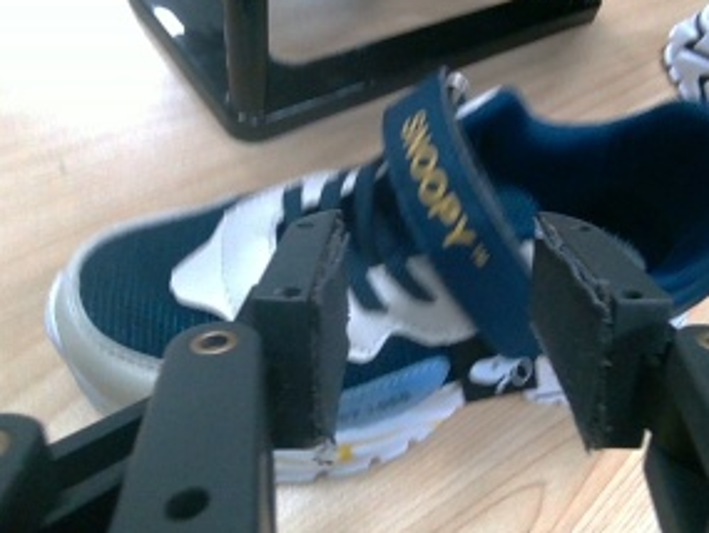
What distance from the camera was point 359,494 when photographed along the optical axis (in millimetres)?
177

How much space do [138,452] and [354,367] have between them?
91mm

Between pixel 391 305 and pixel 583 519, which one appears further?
pixel 583 519

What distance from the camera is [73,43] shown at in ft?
0.88

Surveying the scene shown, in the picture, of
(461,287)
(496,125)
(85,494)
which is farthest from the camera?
(496,125)

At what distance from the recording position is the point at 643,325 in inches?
2.92

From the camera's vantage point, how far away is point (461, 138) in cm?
12.8

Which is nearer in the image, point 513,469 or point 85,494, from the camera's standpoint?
point 85,494

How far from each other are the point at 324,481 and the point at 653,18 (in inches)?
14.95

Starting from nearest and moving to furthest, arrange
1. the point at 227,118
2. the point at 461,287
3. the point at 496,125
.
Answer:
1. the point at 461,287
2. the point at 496,125
3. the point at 227,118

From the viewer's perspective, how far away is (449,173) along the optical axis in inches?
4.98

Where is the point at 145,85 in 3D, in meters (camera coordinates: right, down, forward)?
(-0.097, -0.084, 0.261)

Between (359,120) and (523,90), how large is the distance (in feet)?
0.34

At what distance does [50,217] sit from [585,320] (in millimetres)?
206

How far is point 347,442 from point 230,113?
0.16 metres

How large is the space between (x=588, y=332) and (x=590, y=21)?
1.114ft

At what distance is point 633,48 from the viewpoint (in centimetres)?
33.9

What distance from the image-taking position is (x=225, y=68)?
10.08 inches

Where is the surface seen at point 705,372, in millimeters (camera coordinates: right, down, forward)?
(44, 13, 64)

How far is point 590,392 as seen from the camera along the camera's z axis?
0.08m

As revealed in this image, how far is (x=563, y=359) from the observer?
92 mm

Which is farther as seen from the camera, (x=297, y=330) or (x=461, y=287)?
(x=461, y=287)

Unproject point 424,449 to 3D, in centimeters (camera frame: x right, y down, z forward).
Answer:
(2.4, 6.4, 18.6)
